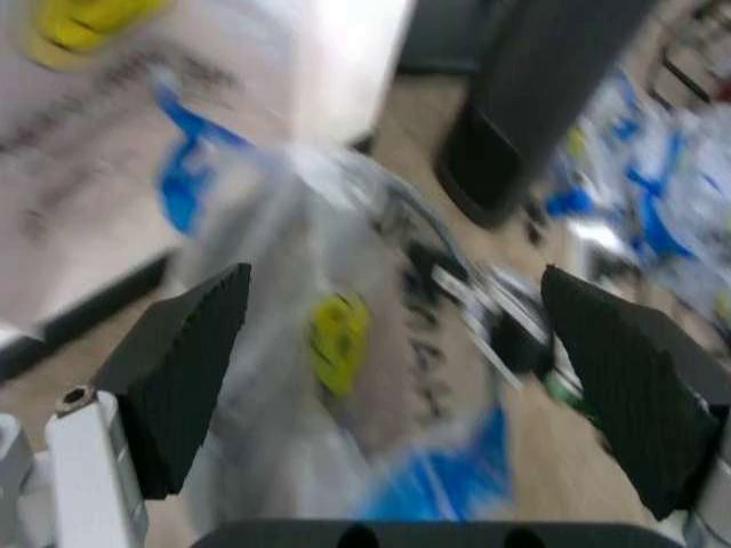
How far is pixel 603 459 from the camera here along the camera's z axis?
0.69 metres

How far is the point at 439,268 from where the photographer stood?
311 mm

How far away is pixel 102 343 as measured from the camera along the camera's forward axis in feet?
1.69

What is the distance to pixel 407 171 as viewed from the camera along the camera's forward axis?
34.94 inches

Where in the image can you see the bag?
[343, 376]

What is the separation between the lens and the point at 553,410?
703 mm
